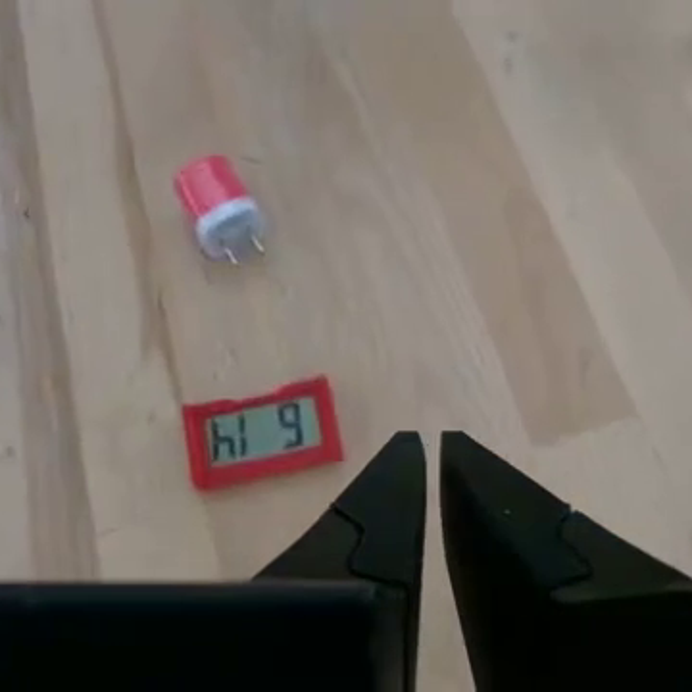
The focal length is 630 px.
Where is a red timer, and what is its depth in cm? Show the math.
Position in the image: (264, 435)
Edge pixels: (189, 450), (336, 417)
Size in pixels = sqrt((336 - 189)^2 + (450 - 417)^2) = 151 px
True size ≈ 6.1 cm
Depth = focal length * true size / size in pixels = 630 * 6.1 / 151 = 25.5 cm
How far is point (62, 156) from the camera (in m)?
0.317
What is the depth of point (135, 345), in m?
0.284
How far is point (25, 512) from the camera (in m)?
0.260
